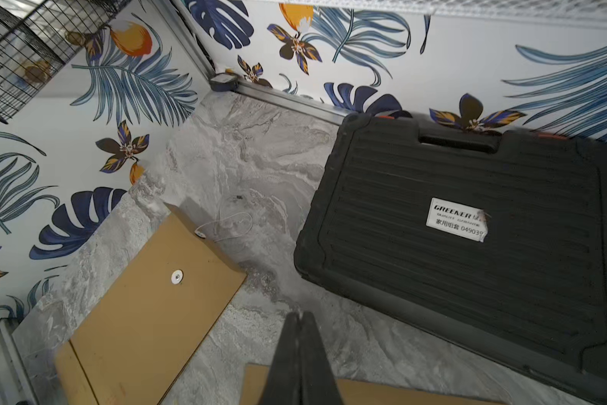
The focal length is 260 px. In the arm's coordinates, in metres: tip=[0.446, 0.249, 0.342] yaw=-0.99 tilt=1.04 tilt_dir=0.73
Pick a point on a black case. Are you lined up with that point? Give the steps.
Black case: at (533, 296)
Spot straight below the gripper: (358, 347)
Error right in the image ≈ 0.198 m
Error up in the image ≈ 0.043 m
Image right, in the arm's axes = (cos(yaw), sin(yaw)) = (cos(-0.99), sin(-0.99)) = (0.549, -0.836)
Image up, in the arm's axes = (-sin(yaw), cos(yaw)) = (0.836, 0.549)
Move = error right * image right + error up * image up = 0.198 * (0.549, -0.836) + 0.043 * (0.836, 0.549) = (0.145, -0.142) m
Target = tip + move = (0.446, 0.249) + (0.145, -0.142) = (0.591, 0.107) m
Length of the move = sqrt(0.145^2 + (-0.142)^2) = 0.203 m
Lined up (within 0.02 m)? 0.203 >= 0.02, so no
